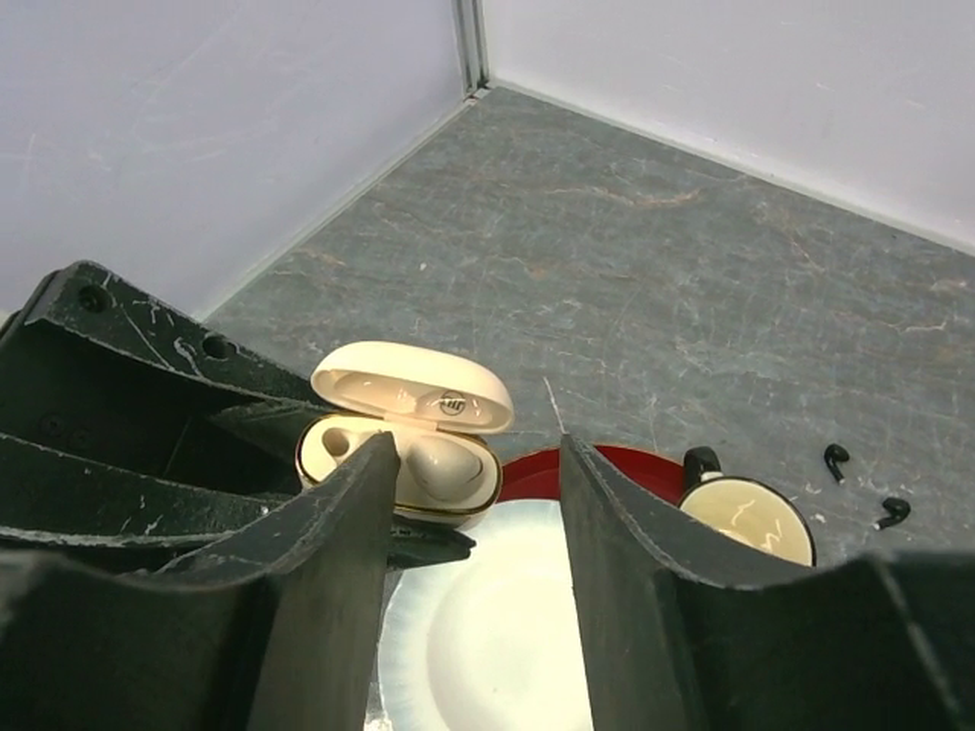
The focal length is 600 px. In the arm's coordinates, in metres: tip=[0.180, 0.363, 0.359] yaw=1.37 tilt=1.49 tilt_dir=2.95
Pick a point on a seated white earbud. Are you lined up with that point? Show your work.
Seated white earbud: at (442, 465)
Where the gripper would land, going straight down: (479, 459)
Error right in the image ≈ -0.009 m
Error up in the image ≈ -0.004 m
Image right, in the arm's axes = (cos(yaw), sin(yaw)) = (cos(1.37), sin(1.37)) = (0.199, 0.980)
Image up, in the arm's axes = (-sin(yaw), cos(yaw)) = (-0.980, 0.199)
Move = error right × image right + error up × image up = -0.009 × (0.199, 0.980) + (-0.004) × (-0.980, 0.199) = (0.002, -0.010) m
Target = tip + move = (0.180, 0.363) + (0.002, -0.010) = (0.182, 0.353) m
Distance to move = √(0.002² + (-0.010)²) = 0.010 m
Lined up (within 0.02 m)? 0.010 < 0.02, so yes
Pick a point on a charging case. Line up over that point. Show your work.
Charging case: at (434, 399)
Where the gripper would land, going straight down: (479, 459)
Error right in the image ≈ -0.011 m
Error up in the image ≈ 0.016 m
Image right, in the arm's axes = (cos(yaw), sin(yaw)) = (cos(1.37), sin(1.37)) = (0.199, 0.980)
Image up, in the arm's axes = (-sin(yaw), cos(yaw)) = (-0.980, 0.199)
Move = error right × image right + error up × image up = -0.011 × (0.199, 0.980) + 0.016 × (-0.980, 0.199) = (-0.018, -0.008) m
Target = tip + move = (0.180, 0.363) + (-0.018, -0.008) = (0.162, 0.355) m
Distance to move = √((-0.018)² + (-0.008)²) = 0.01970 m
Lined up before the move (within 0.02 m)? 0.01970 < 0.02, so yes
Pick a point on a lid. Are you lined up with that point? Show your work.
Lid: at (398, 381)
Where the gripper would land, going straight down: (479, 459)
Error right in the image ≈ -0.019 m
Error up in the image ≈ 0.015 m
Image right, in the arm's axes = (cos(yaw), sin(yaw)) = (cos(1.37), sin(1.37)) = (0.199, 0.980)
Image up, in the arm's axes = (-sin(yaw), cos(yaw)) = (-0.980, 0.199)
Move = error right × image right + error up × image up = -0.019 × (0.199, 0.980) + 0.015 × (-0.980, 0.199) = (-0.018, -0.016) m
Target = tip + move = (0.180, 0.363) + (-0.018, -0.016) = (0.162, 0.347) m
Distance to move = √((-0.018)² + (-0.016)²) = 0.024 m
Lined up (within 0.02 m)? 0.024 ≥ 0.02, so no
